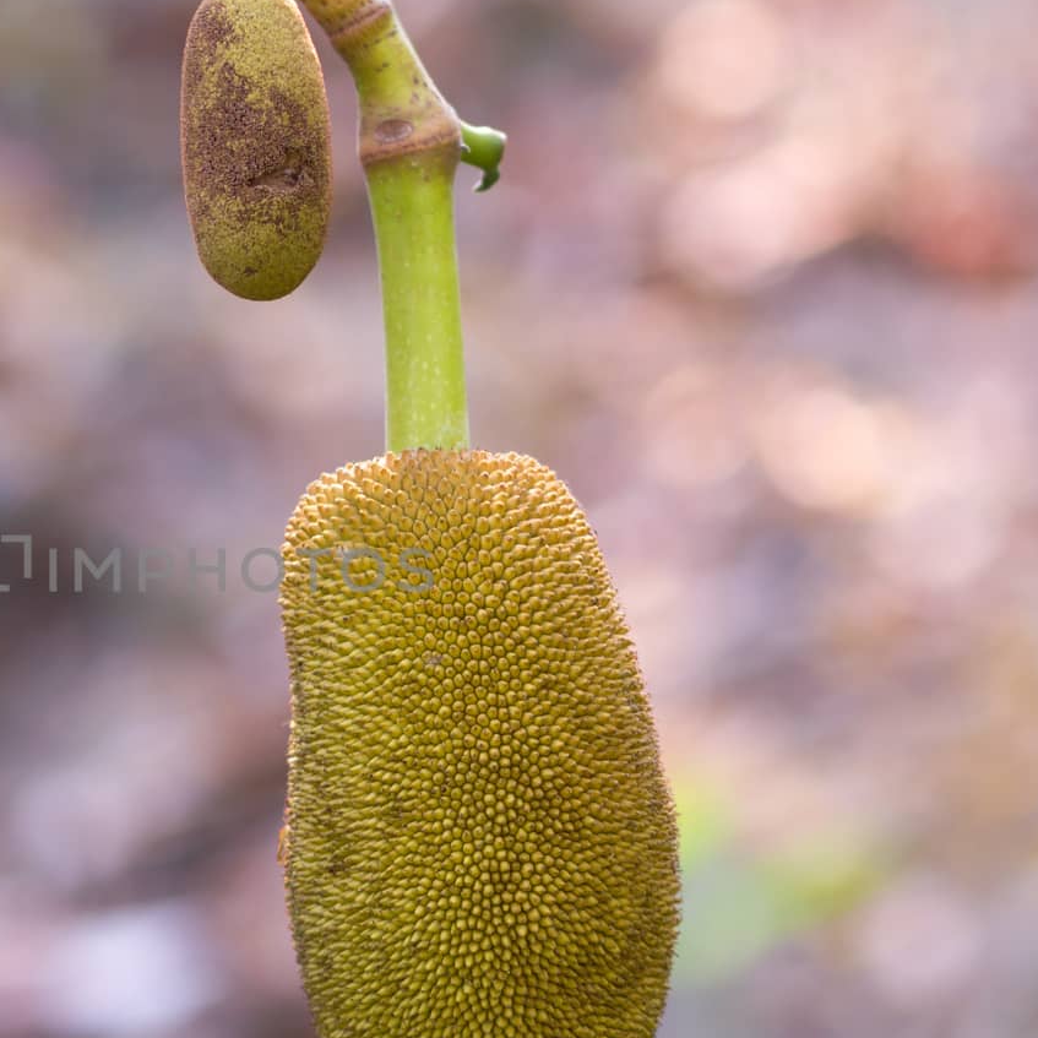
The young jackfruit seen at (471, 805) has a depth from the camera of 45 cm.
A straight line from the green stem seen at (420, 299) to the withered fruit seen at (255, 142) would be 6 cm long.
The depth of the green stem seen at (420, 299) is 47 cm.
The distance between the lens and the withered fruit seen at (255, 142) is 43 cm.
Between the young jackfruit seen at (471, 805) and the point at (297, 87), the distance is 12 cm.
